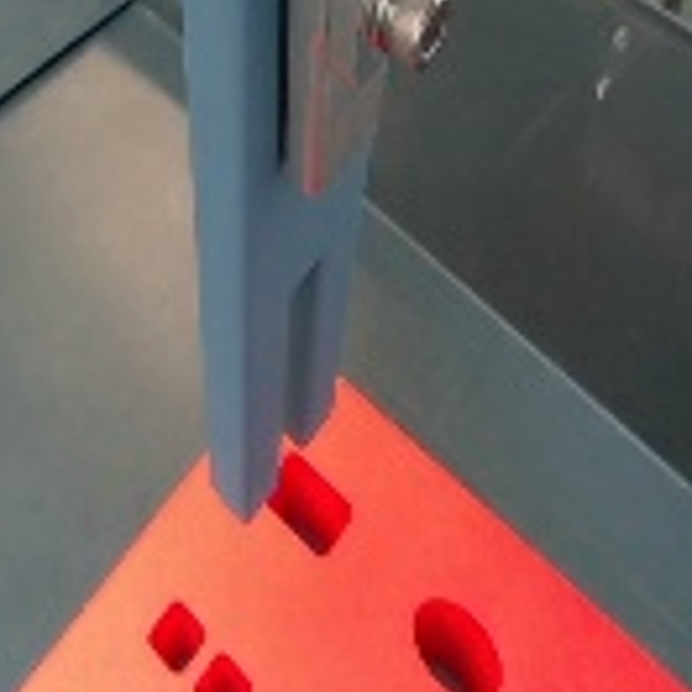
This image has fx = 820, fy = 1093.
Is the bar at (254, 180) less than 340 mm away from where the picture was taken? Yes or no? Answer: Yes.
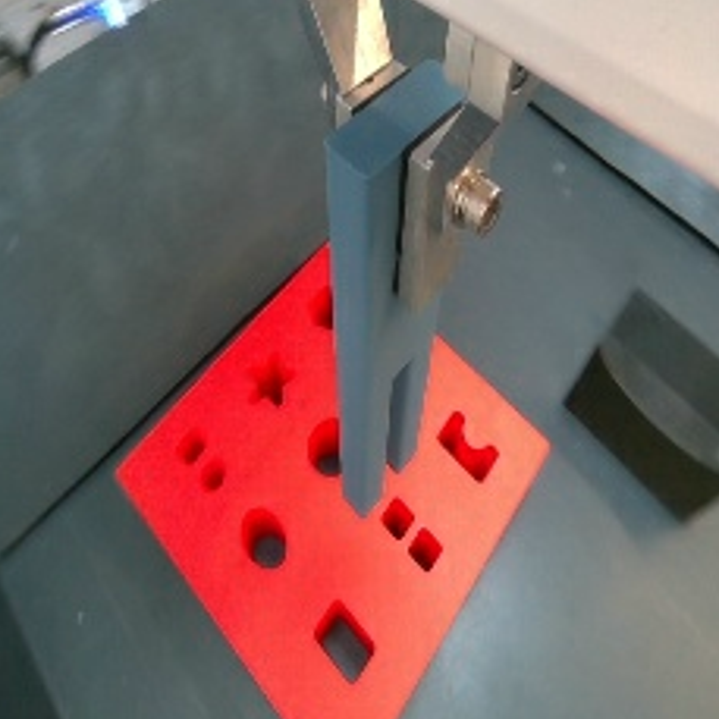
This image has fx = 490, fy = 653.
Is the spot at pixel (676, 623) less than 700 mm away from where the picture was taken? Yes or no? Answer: Yes.
